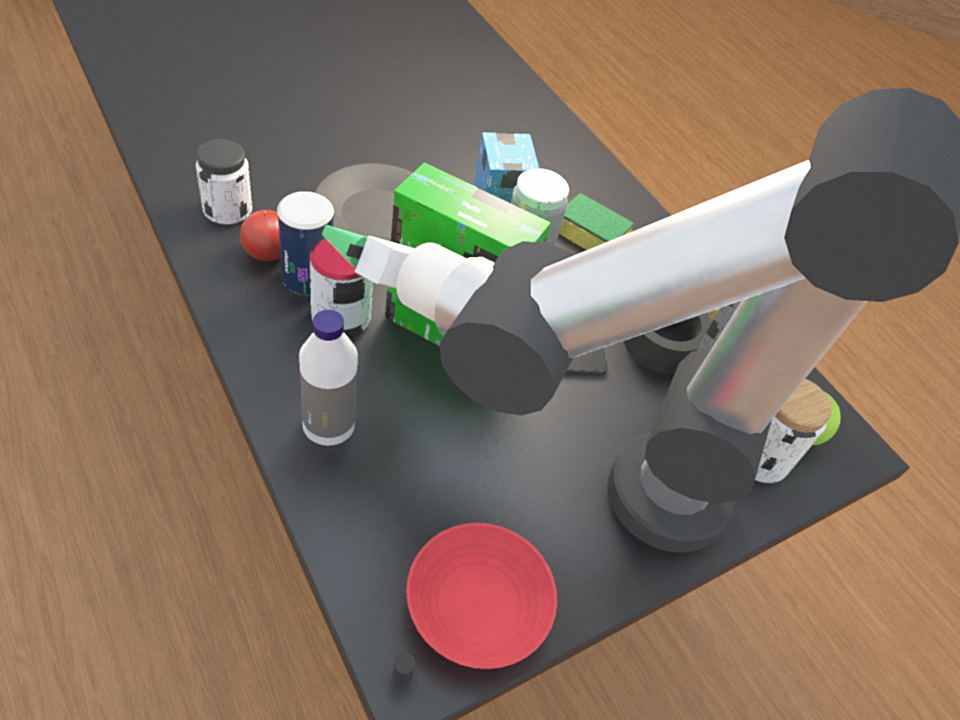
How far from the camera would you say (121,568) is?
1431mm

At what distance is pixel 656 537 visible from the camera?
87.1 cm

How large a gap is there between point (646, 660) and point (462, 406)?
0.758 m

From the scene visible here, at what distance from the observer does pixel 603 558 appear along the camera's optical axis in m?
0.873

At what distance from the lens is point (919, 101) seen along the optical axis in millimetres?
571

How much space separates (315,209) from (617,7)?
94.93 inches

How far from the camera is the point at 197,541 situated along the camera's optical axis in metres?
1.481

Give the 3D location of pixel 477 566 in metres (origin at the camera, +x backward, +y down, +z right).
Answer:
(-0.842, 0.214, -0.003)

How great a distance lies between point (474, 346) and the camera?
2.228 feet

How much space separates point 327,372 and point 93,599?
865 mm

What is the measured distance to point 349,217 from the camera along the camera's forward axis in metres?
1.146

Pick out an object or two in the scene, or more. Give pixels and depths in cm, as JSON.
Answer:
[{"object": "sponge", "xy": [592, 223], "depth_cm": 116.1}]

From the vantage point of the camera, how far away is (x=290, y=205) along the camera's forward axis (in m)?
0.972

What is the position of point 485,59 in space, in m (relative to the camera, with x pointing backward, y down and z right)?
(-1.463, -0.541, 0.010)

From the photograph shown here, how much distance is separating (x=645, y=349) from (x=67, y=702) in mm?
1057

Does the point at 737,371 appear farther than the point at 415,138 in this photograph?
No

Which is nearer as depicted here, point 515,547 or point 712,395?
point 712,395

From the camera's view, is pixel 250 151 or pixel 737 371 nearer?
pixel 737 371
